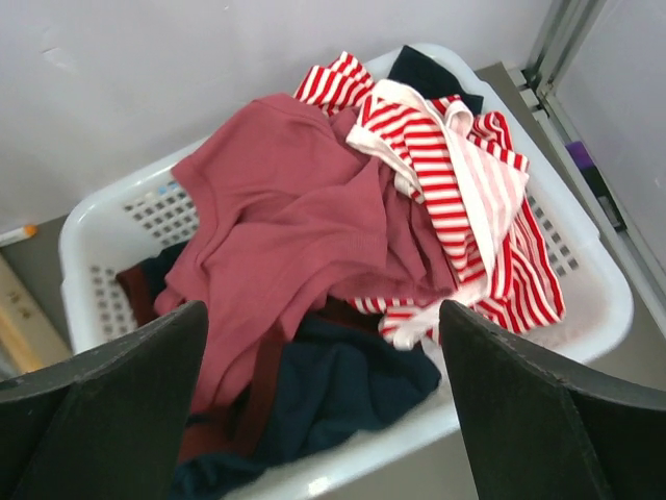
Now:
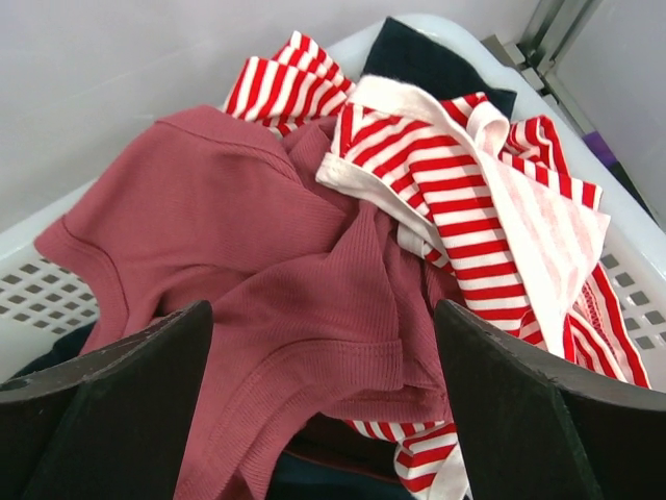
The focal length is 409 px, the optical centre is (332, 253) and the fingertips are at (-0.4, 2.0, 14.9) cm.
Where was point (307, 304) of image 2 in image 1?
[332, 212]
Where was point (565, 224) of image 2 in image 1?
[498, 177]
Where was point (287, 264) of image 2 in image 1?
[322, 190]
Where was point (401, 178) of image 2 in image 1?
[398, 143]
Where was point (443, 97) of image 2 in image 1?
[435, 97]
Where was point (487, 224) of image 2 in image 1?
[448, 173]
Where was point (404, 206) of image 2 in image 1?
[398, 160]
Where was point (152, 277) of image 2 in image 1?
[237, 199]
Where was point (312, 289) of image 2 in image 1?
[336, 203]
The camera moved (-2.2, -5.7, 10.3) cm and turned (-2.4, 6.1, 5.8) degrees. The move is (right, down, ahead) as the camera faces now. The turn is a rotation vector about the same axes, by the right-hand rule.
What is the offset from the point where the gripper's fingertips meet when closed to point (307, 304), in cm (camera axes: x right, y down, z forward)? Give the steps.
Match in image 1: (332, 212)
Lens distortion: small
Corrected for the turn = (332, 212) rotated by (2.4, -6.1, -5.8) degrees = (283, 197)
Parallax in y = 197 - 304 = -107 px
Pixels from centre = 197 - 253 = -56 px
Depth = (focal length * move down - pixels from centre * move ahead) / parallax = (409 * (-5.7) - (-56) * 10.3) / (-107) = (-2331.3 - (-576.8)) / (-107) = -1754.5 / (-107) = 16.4 cm
Right of the camera = (x - centre x) * depth / focal length = (307 - 332) * 16.4 / 409 = -1.0 cm
Down from the camera = (y - centre y) * depth / focal length = (304 - 253) * 16.4 / 409 = 2.0 cm
From the fingertips = (right, down, depth) - fingertips = (-1.0, 2.0, 16.4) - (-0.4, 2.0, 14.9) = (-0.6, 0.0, 1.5) cm
Between the fingers? maybe
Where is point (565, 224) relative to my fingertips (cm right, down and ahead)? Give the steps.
Match in image 1: (498, 177)
Lens distortion: small
Corrected for the turn = (498, 177) rotated by (2.4, -6.1, -5.8) degrees = (442, 148)
Parallax in x = 442 - 565 = -123 px
Pixels from centre = 442 - 332 = 110 px
Depth = (focal length * move right - pixels from centre * move ahead) / parallax = (409 * (-2.2) - 110 * 10.3) / (-123) = (-899.8 - 1133) / (-123) = -2032.8 / (-123) = 16.5 cm
Right of the camera = (x - centre x) * depth / focal length = (565 - 332) * 16.5 / 409 = 9.4 cm
Down from the camera = (y - centre y) * depth / focal length = (224 - 253) * 16.5 / 409 = -1.2 cm
From the fingertips = (right, down, depth) - fingertips = (9.4, -1.2, 16.5) - (-0.4, 2.0, 14.9) = (9.8, -3.2, 1.6) cm
Between the fingers? no
